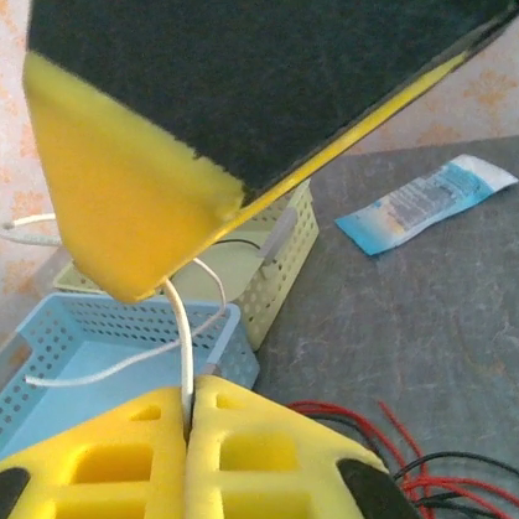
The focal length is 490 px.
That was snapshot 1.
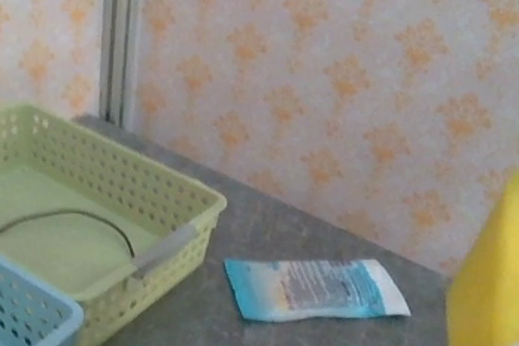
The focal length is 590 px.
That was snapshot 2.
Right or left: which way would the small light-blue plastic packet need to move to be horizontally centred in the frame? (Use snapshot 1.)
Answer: Left.
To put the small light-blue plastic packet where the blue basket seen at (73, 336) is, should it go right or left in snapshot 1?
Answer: Left.
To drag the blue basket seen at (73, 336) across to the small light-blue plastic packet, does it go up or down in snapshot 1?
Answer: Up.
